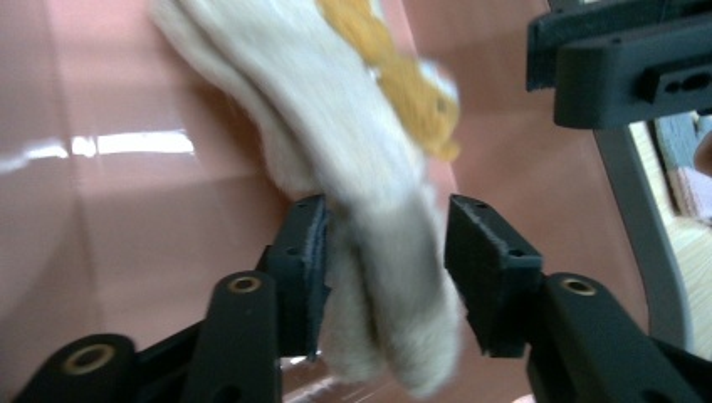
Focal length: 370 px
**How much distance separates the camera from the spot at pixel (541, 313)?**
It's 66 millimeters away.

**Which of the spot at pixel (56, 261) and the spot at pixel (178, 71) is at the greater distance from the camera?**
The farther one is the spot at pixel (178, 71).

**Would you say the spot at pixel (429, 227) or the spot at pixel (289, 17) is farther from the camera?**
The more distant is the spot at pixel (289, 17).

